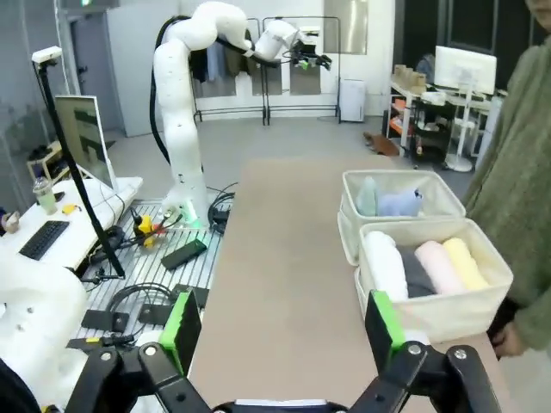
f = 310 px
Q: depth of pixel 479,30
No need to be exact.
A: I'd estimate 300cm.
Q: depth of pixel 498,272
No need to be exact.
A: I'd estimate 50cm.
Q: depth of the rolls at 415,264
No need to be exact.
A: I'd estimate 60cm.
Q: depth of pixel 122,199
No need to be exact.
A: I'd estimate 118cm.
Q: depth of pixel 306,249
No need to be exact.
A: I'd estimate 78cm.
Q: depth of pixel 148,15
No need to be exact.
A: I'd estimate 315cm.
